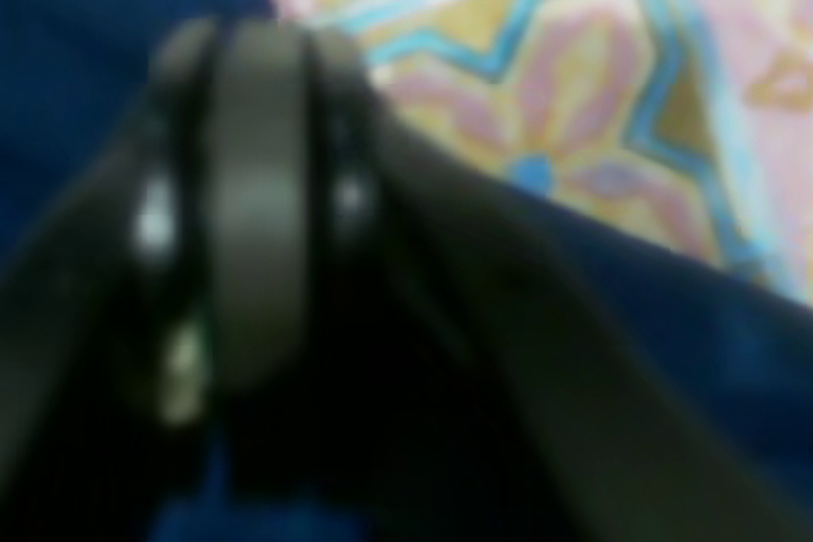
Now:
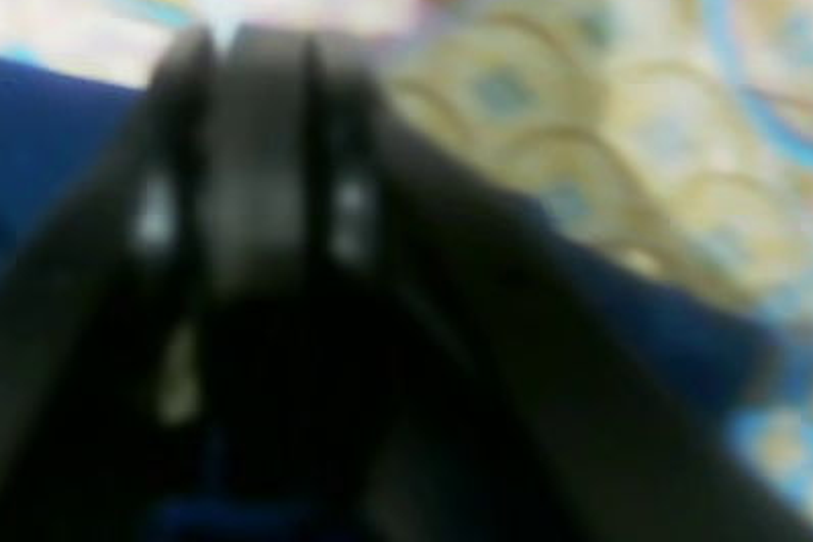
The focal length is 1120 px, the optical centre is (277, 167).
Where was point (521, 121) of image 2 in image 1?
out of view
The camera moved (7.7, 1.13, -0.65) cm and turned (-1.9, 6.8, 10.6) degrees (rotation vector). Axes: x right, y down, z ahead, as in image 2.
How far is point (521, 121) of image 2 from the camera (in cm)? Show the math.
Match in image 1: out of view, so can't triangulate
Depth ≈ 24.8 cm
